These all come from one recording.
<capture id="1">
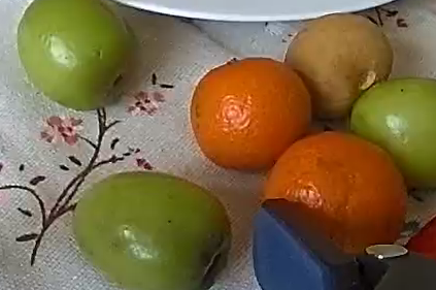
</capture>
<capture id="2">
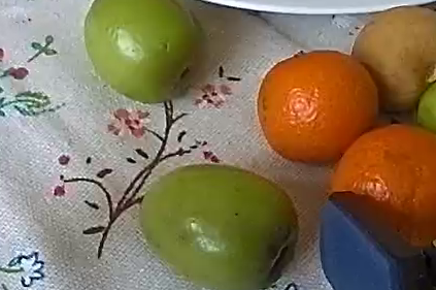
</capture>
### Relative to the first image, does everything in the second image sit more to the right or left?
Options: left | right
right

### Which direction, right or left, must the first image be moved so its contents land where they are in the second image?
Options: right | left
right

